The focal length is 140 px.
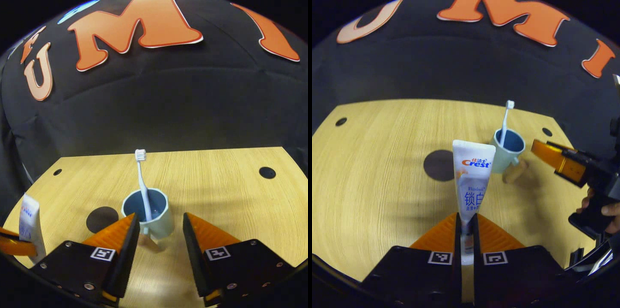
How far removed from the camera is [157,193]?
222 mm

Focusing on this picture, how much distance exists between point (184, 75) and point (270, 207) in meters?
0.41

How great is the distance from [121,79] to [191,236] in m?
0.42

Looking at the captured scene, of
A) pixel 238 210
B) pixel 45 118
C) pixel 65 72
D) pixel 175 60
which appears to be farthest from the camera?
pixel 45 118

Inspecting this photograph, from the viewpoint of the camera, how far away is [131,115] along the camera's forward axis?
0.41 metres

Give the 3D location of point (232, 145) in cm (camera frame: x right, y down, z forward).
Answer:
(26.0, -3.2, 40.5)

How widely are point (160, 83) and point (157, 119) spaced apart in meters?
0.13

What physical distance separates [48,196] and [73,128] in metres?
0.33

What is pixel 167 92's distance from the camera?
0.34 metres

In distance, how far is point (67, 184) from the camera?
43.3 cm

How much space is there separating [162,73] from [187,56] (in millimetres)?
85

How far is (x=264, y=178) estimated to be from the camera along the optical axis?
0.895 feet

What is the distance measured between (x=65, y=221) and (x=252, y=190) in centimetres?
48.9

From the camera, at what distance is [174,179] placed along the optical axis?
363mm

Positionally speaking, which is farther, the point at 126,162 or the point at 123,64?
the point at 126,162

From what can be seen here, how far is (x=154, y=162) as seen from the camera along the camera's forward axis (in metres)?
0.45

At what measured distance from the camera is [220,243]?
73 mm

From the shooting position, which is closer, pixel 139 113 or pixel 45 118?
pixel 139 113

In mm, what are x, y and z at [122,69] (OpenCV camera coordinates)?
(-90, -265, 307)

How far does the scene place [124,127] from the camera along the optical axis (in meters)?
0.45

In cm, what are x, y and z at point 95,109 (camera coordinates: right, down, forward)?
(-20.2, -17.2, 42.1)

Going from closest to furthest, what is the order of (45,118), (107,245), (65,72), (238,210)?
(107,245), (238,210), (65,72), (45,118)
